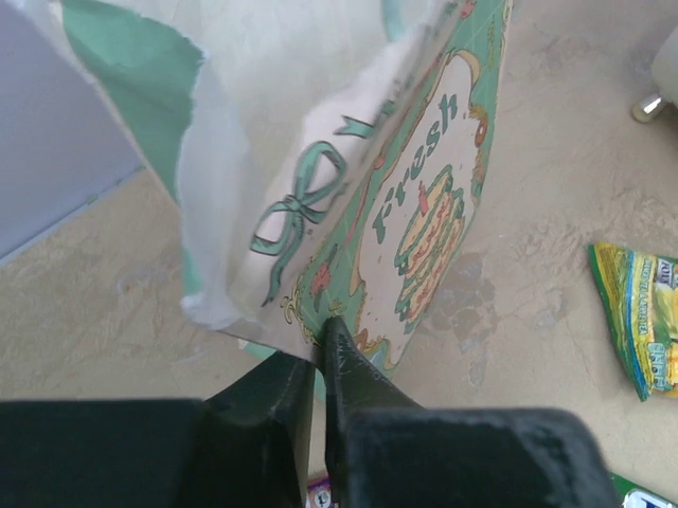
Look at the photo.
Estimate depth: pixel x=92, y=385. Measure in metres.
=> 0.304 metres
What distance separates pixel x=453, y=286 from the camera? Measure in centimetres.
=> 35.6 centimetres
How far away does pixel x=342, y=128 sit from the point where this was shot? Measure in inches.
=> 3.4 inches
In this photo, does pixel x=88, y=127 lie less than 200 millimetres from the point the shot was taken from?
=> no
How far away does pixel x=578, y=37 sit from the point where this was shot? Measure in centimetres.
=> 48.8 centimetres
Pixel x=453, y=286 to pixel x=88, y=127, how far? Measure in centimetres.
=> 32.8 centimetres
